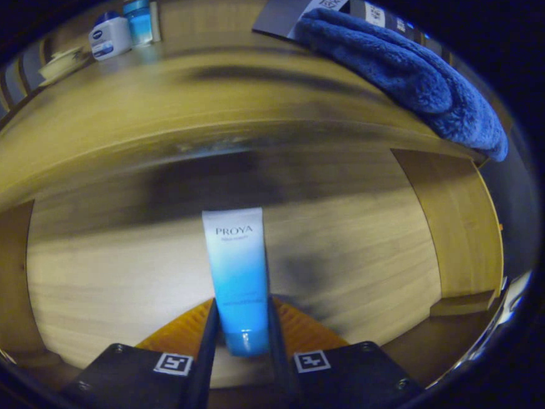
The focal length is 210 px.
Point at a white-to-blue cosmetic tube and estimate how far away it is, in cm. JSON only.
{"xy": [237, 274], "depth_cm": 12.2}
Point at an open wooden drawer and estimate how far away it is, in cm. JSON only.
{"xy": [119, 274], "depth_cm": 14.2}
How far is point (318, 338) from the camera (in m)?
0.084
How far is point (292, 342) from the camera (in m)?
0.083
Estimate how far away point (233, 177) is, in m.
0.171
